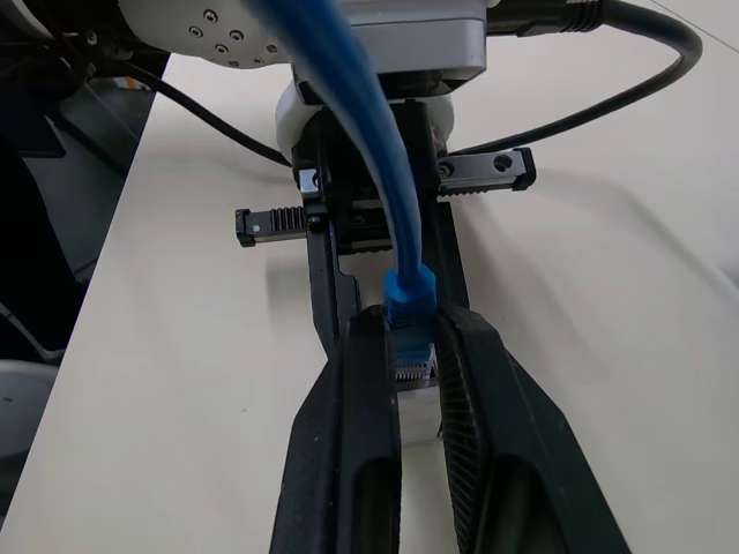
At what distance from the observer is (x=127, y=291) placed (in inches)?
7.78

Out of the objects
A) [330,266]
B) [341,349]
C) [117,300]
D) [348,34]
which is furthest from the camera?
[117,300]

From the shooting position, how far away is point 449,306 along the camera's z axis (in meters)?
0.091

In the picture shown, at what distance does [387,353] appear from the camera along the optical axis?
0.074 m

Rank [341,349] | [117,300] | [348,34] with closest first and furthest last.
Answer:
[348,34]
[341,349]
[117,300]

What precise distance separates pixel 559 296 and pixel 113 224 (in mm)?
209

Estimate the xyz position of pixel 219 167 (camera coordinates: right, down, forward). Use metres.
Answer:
(-0.076, -0.058, 0.239)

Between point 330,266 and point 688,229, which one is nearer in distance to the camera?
point 330,266

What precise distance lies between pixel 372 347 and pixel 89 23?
0.573 ft

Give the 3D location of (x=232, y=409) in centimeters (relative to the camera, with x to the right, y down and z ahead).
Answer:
(-4.7, 4.7, 16.2)

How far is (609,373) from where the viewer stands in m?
0.161

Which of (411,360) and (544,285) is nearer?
(411,360)

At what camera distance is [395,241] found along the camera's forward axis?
3.04 inches

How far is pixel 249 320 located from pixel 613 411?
13.7 cm

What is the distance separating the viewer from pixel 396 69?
9.4 cm

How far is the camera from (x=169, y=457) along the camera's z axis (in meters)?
0.153

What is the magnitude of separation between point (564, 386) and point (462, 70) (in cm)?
11.4

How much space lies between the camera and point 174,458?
0.153 metres

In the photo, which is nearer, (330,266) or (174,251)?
(330,266)

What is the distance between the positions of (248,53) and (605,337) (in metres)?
0.169

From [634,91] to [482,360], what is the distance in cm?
16.9

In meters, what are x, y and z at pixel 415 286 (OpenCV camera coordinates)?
(0.010, 0.002, 0.086)

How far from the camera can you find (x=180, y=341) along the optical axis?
0.180 m
